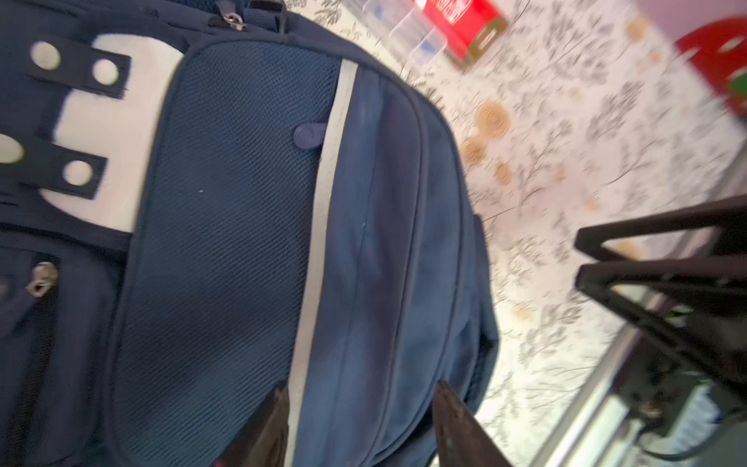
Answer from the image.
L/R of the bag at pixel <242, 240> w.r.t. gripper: left
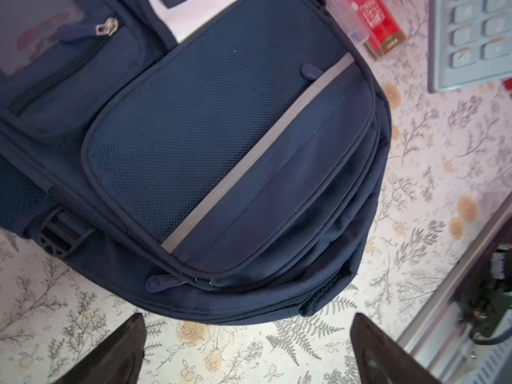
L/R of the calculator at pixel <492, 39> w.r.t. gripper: right
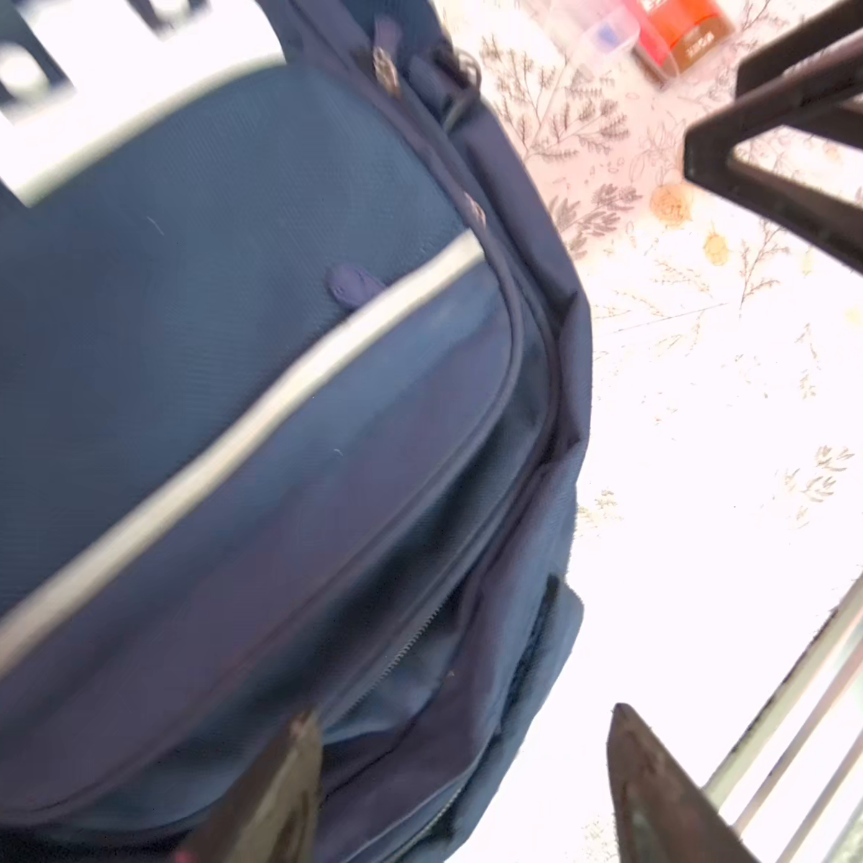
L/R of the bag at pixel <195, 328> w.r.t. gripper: left
